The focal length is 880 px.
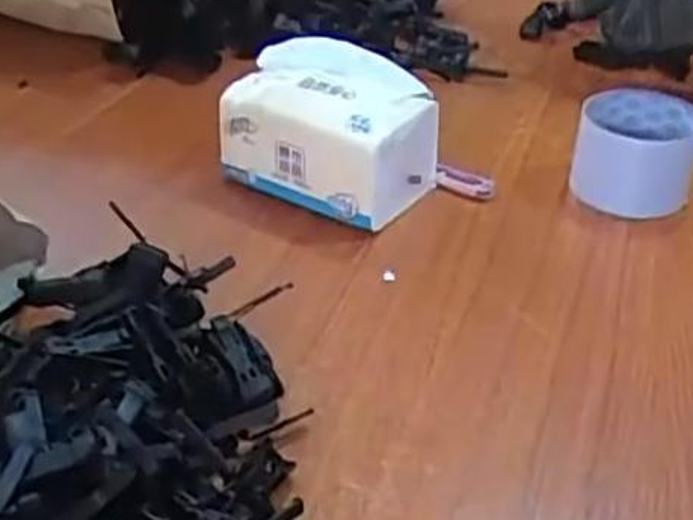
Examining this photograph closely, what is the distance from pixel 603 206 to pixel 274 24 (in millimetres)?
362

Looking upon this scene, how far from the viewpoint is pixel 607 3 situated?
0.726m

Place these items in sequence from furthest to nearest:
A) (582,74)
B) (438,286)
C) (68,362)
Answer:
(582,74), (438,286), (68,362)

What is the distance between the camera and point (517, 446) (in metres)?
0.448

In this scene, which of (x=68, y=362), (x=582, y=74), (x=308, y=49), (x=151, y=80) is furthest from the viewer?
(x=582, y=74)

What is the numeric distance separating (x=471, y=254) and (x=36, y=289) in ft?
0.892

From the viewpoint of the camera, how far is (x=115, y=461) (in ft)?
1.210

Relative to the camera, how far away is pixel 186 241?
58.8cm

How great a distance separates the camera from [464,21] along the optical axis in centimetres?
93.0

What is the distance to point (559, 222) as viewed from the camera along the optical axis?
0.617 m

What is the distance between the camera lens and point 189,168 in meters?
0.636

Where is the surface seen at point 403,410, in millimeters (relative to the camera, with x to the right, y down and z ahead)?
(30, 79, 466)

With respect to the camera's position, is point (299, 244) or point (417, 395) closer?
point (417, 395)

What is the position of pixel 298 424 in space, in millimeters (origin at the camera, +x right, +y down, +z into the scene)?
(-24, 83, 447)

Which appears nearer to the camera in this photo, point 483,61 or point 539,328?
point 539,328

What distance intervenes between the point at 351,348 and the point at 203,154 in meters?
0.208

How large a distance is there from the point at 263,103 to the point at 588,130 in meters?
0.223

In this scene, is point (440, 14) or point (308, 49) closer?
point (308, 49)

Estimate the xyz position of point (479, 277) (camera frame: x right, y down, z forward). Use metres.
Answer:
(0.085, 0.011, 0.566)

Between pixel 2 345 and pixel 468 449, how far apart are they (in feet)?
0.767

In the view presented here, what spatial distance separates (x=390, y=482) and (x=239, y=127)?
0.285m

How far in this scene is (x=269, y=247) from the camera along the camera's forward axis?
579 mm

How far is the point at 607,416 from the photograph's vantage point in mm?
466
